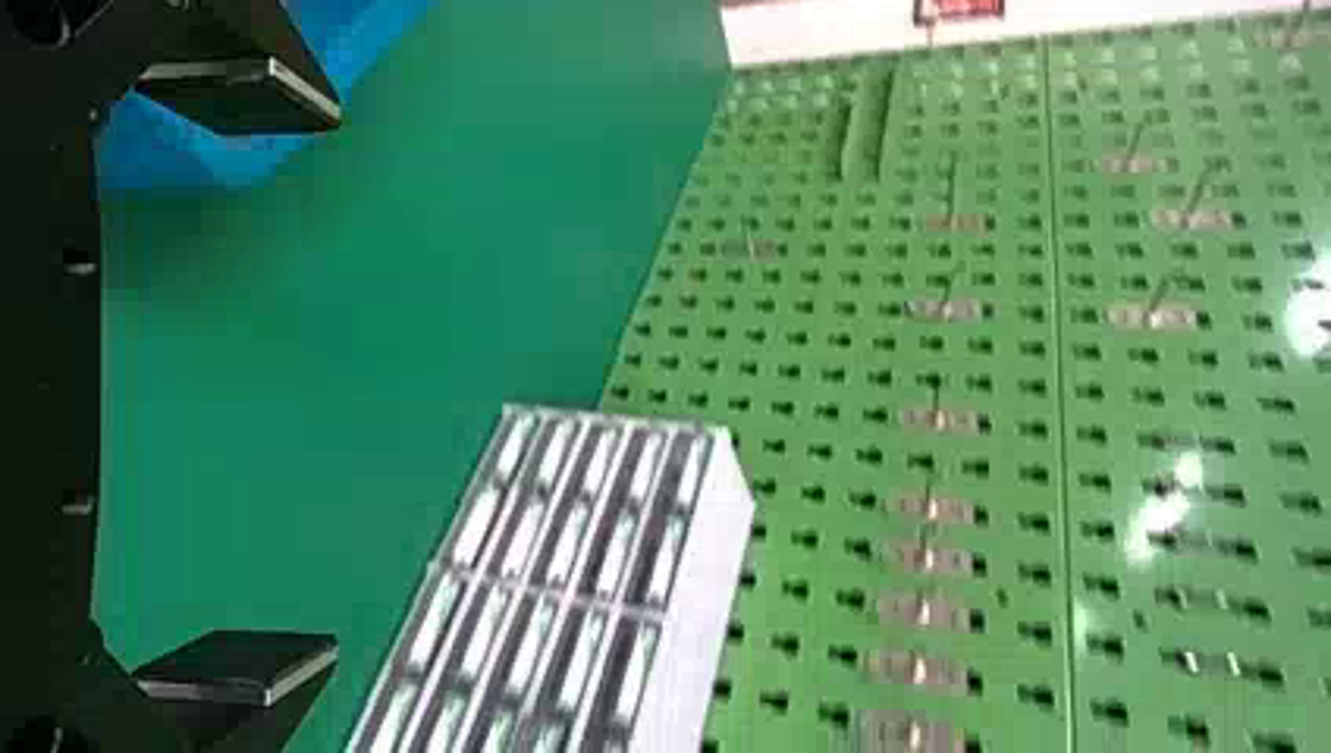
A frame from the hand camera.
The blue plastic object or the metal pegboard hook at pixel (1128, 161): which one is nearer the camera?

The blue plastic object

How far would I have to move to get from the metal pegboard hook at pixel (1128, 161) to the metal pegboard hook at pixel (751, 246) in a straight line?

47.4cm

